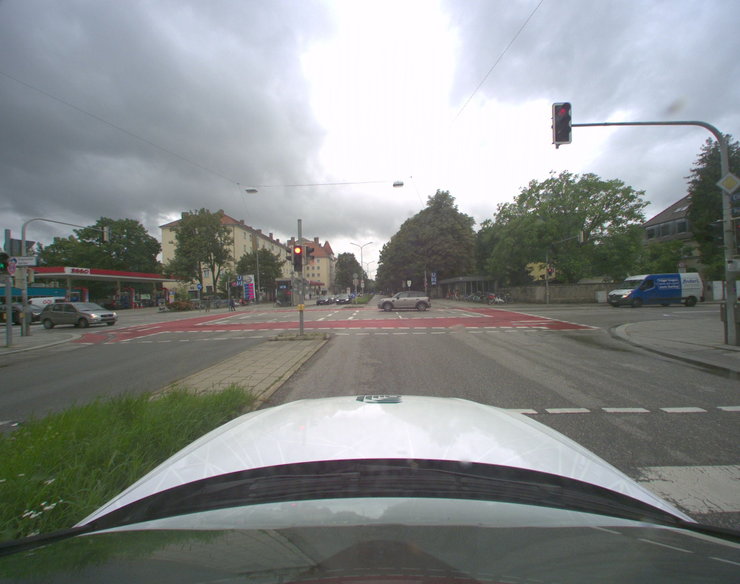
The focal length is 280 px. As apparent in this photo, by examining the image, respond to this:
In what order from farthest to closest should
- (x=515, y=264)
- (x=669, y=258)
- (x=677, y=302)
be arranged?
(x=669, y=258) > (x=515, y=264) > (x=677, y=302)

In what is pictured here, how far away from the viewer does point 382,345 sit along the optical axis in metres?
8.03

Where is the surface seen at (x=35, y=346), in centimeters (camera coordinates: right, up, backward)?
(-1154, -188, -940)

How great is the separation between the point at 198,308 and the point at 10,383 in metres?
29.2

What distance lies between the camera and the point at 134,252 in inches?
2284

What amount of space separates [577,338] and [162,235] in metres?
72.0

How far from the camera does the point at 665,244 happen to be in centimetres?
3504

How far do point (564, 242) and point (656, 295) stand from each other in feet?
28.4

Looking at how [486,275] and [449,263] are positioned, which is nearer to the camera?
[486,275]

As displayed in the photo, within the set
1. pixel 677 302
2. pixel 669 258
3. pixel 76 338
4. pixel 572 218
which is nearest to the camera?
pixel 76 338

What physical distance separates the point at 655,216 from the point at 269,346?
57.4 meters

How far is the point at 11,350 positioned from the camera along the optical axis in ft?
29.1

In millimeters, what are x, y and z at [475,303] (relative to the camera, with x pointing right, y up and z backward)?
(10463, -1397, -28892)

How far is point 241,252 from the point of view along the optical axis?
60.1 metres

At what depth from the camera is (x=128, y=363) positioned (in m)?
6.87

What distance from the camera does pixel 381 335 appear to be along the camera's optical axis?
993 centimetres

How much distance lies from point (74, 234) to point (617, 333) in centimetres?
8338

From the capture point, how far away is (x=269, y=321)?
16.7 meters

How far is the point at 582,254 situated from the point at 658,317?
16501mm

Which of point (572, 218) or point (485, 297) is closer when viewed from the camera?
point (572, 218)

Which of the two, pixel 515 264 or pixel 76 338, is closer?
pixel 76 338

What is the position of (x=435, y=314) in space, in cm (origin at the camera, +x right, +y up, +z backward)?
(399, -157, -1828)

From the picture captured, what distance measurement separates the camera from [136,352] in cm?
836
